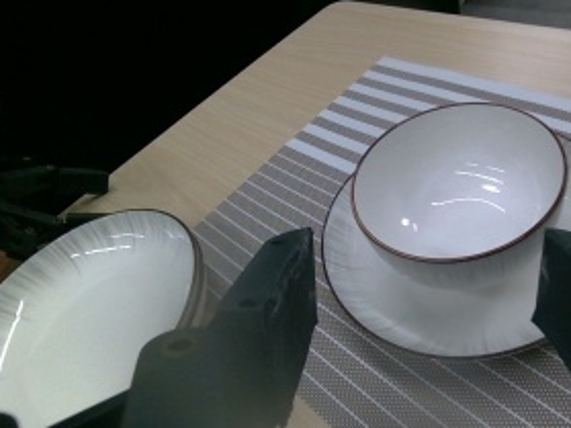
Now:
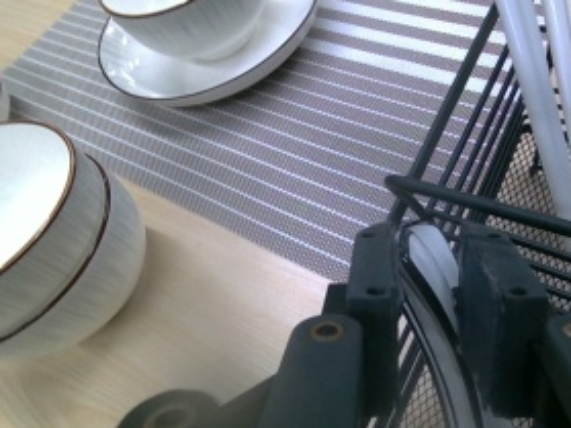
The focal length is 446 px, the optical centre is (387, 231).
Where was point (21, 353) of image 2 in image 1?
out of view
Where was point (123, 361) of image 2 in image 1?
out of view
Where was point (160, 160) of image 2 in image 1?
[387, 417]
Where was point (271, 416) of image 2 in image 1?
on the gripper
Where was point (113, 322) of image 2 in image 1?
out of view
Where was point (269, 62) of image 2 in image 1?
hidden
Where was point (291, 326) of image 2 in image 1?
out of view
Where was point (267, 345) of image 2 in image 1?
out of view
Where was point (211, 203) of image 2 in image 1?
out of view
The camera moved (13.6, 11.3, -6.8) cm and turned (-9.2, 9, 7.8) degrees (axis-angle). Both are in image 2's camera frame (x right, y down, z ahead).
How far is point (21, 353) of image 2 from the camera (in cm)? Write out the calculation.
Same point in image 1: out of view, so can't triangulate
Depth ≈ 20.8 cm
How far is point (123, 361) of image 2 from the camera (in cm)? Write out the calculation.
Same point in image 1: out of view, so can't triangulate
Depth ≈ 25.1 cm
